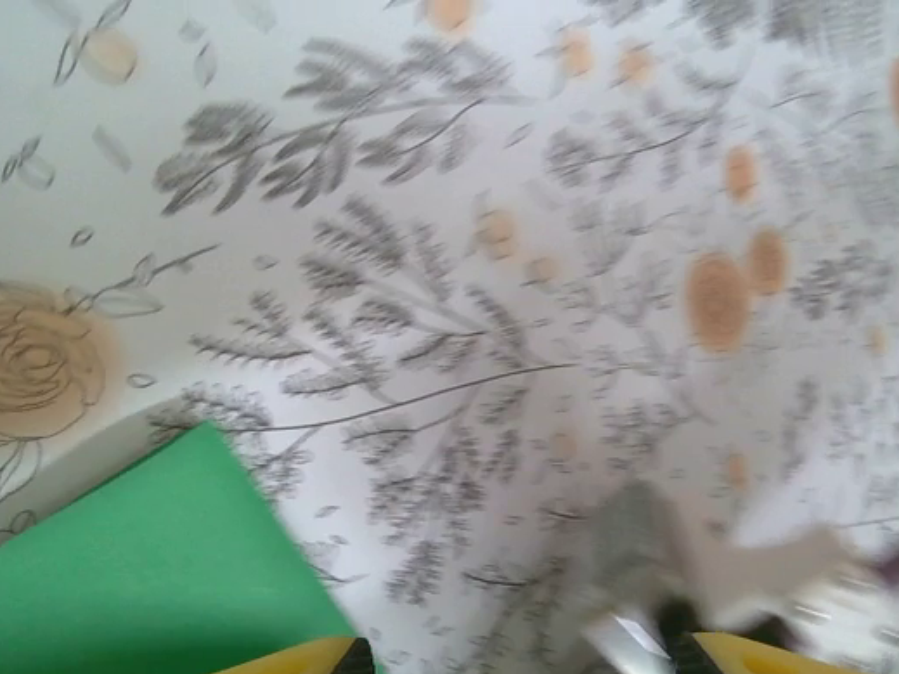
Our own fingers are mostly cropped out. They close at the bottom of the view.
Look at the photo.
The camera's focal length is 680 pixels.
<question>Estimate depth: the plain bright-green paper sheet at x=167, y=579.</question>
<answer>Close to 14.2 centimetres.</answer>
<question>From the wrist camera, does the plain bright-green paper sheet show up left or right of the gripper?</question>
<answer>left</answer>
